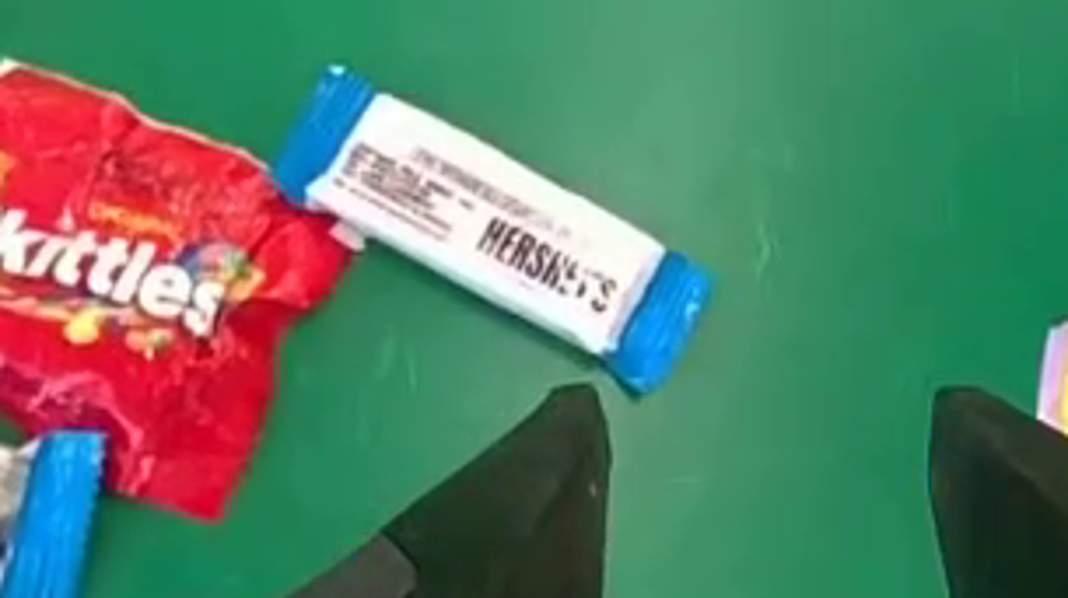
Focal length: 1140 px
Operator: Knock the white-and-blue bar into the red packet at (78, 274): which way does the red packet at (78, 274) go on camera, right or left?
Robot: left
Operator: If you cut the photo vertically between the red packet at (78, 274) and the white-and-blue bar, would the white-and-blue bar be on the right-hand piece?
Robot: yes
